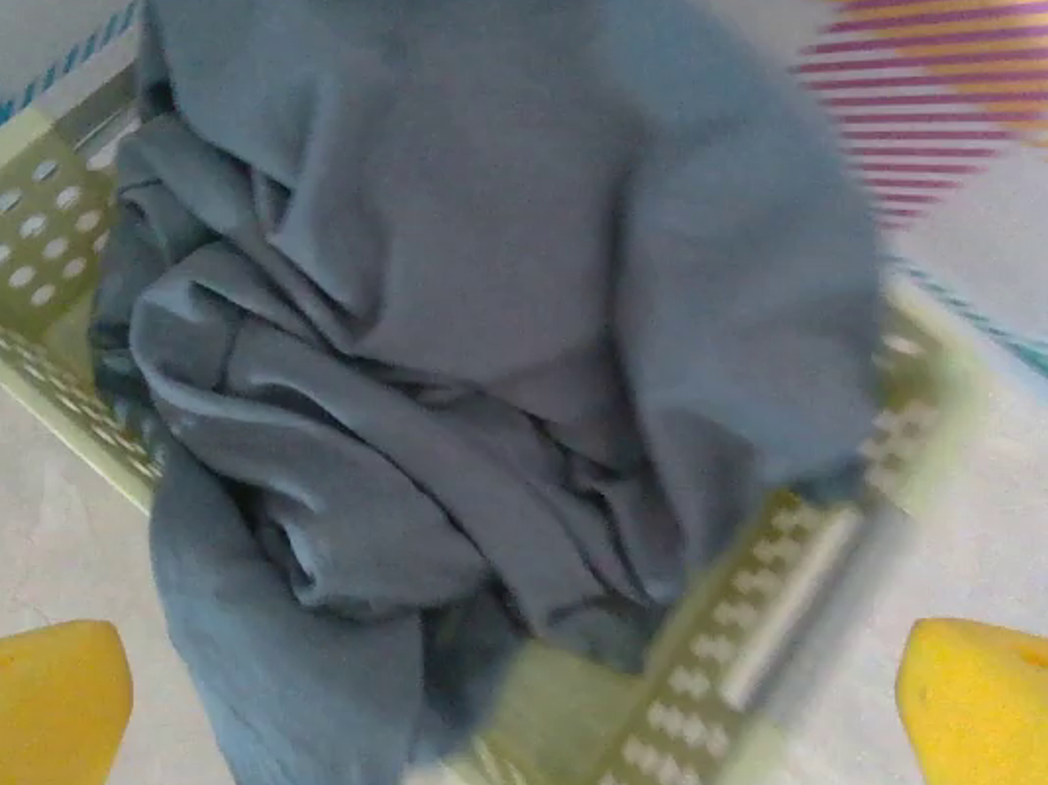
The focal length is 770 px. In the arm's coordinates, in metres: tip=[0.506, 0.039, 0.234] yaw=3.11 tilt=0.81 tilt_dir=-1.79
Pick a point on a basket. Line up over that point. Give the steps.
Basket: at (8, 250)
Going straight down, the gripper lands at: (424, 648)
Gap right in the picture ≈ -0.138 m
Gap up in the picture ≈ 0.124 m
Picture right, in the arm's axes = (cos(yaw), sin(yaw)) = (cos(3.11), sin(3.11)) = (-1.000, 0.032)
Picture up, in the arm's axes = (-sin(yaw), cos(yaw)) = (-0.032, -1.000)
Move = gap right * picture right + gap up * picture up = -0.138 * (-1.000, 0.032) + 0.124 * (-0.032, -1.000) = (0.134, -0.128) m
New position = tip + move = (0.506, 0.039) + (0.134, -0.128) = (0.640, -0.089) m
Length of the move = sqrt(0.134^2 + (-0.128)^2) = 0.185 m
Already lined up (within 0.02 m)? 0.185 >= 0.02, so no
